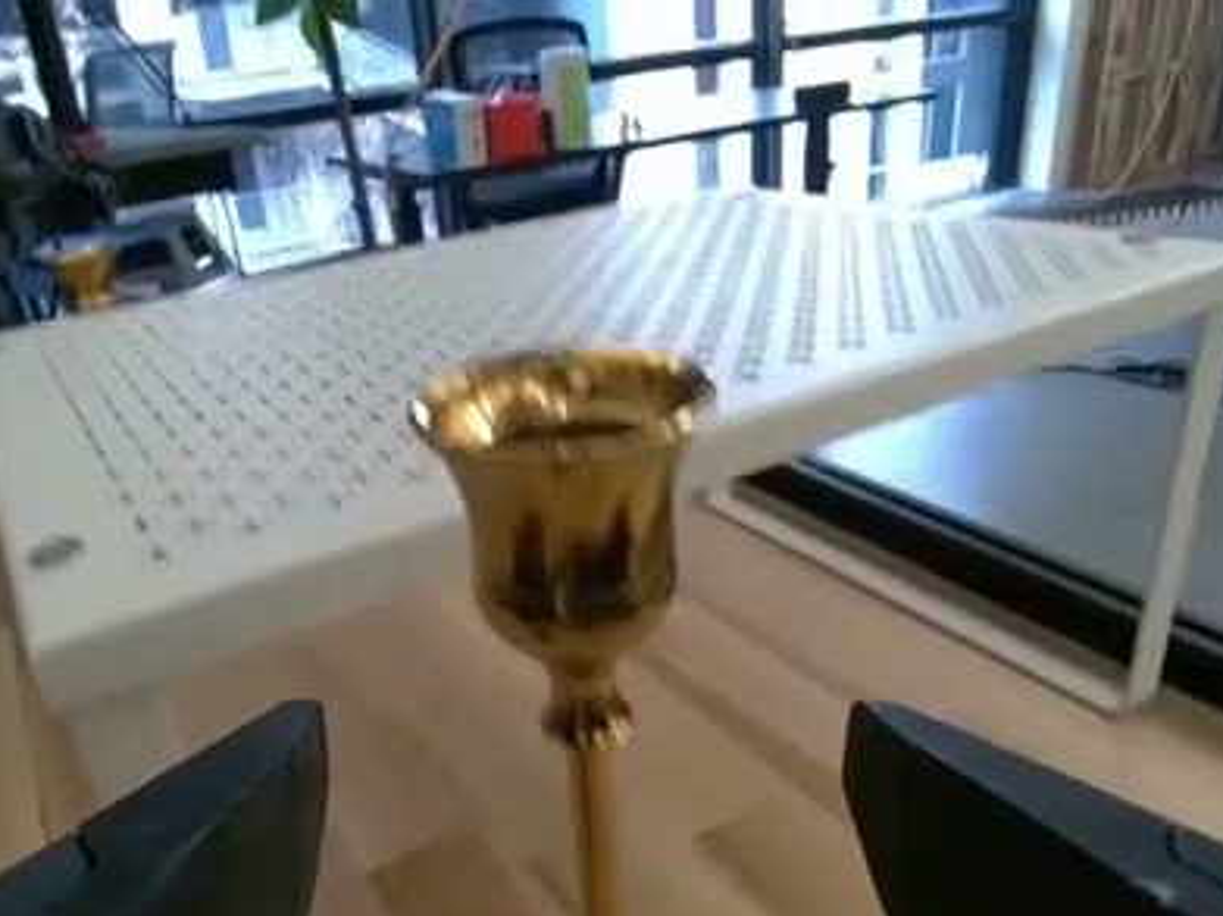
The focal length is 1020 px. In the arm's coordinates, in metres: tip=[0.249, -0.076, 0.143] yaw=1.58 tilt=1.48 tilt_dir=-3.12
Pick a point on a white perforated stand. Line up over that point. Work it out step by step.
White perforated stand: at (223, 498)
Spot straight below the gripper: (609, 734)
Error right in the image ≈ -0.066 m
Error up in the image ≈ 0.089 m
Image right, in the arm's axes = (cos(yaw), sin(yaw)) = (cos(1.58), sin(1.58)) = (-0.009, 1.000)
Image up, in the arm's axes = (-sin(yaw), cos(yaw)) = (-1.000, -0.009)
Move = error right × image right + error up × image up = -0.066 × (-0.009, 1.000) + 0.089 × (-1.000, -0.009) = (-0.088, -0.067) m
New position = tip + move = (0.249, -0.076) + (-0.088, -0.067) = (0.161, -0.143) m
Distance to move = √((-0.088)² + (-0.067)²) = 0.111 m
Lined up to begin with (within 0.02 m)? 0.111 ≥ 0.02, so no
